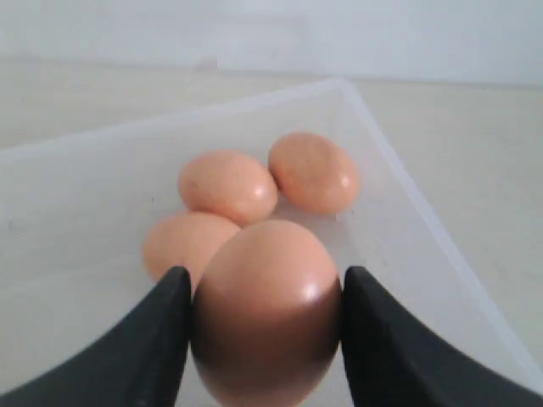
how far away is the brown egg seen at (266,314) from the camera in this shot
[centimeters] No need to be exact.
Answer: 10 centimeters
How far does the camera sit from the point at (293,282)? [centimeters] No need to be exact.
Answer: 11 centimeters
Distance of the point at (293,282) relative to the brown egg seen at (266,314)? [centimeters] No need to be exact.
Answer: 1 centimeter
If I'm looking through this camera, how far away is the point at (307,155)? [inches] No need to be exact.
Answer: 10 inches
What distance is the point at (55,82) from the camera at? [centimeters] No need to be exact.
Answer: 38 centimeters
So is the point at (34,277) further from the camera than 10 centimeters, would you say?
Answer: yes
